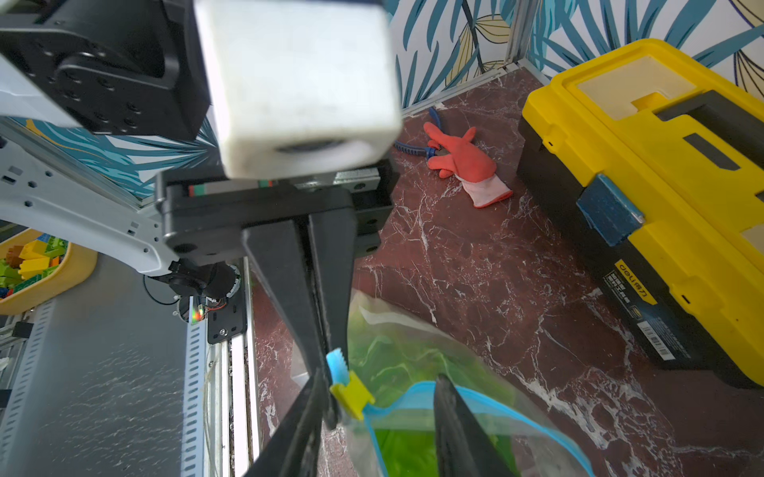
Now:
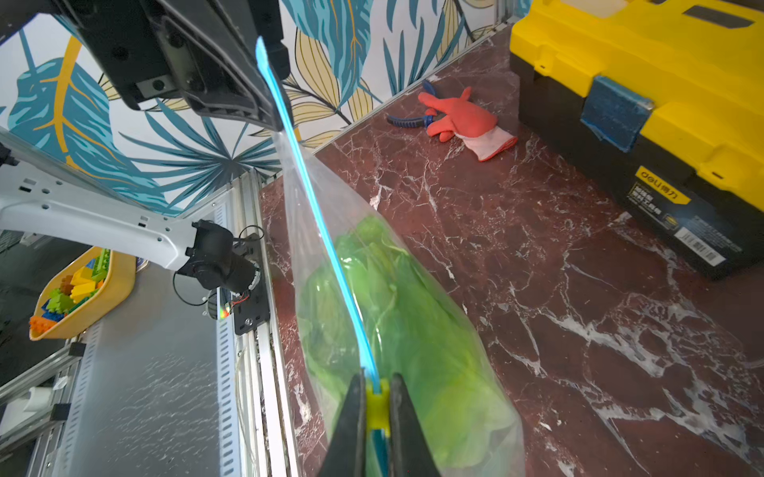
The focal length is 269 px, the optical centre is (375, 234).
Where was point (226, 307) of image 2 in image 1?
[199, 308]
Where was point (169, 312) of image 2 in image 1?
[135, 304]
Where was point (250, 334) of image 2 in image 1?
[223, 344]
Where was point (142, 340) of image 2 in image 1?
[101, 331]
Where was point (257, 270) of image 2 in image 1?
[237, 277]
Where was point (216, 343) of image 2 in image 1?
[186, 348]
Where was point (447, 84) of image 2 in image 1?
[452, 116]
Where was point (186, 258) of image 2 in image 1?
[168, 271]
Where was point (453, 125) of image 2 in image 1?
[454, 166]
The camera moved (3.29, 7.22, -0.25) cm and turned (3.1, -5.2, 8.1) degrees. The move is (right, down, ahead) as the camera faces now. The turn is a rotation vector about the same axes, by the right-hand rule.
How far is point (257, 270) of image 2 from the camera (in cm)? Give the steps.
In image 1: (237, 277)
Lens distortion: small
Without the rotation = (237, 277) rotated by (-3.1, 5.2, -8.1) degrees = (273, 307)
Disparity in y = 307 - 270 = 37 px
Pixels from centre = 307 - 234 = 73 px
Depth = (focal length * move down - pixels from centre * move ahead) / disparity = (269 * 7.22 - 73 * (-0.25)) / 37 = (1942.18 - (-18.25)) / 37 = 1960.43 / 37 = 53.0 cm
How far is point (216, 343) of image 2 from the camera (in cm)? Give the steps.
In image 1: (186, 348)
Lens distortion: small, but non-square pixels can throw off triangulation
Estimated depth: about 51.0 cm
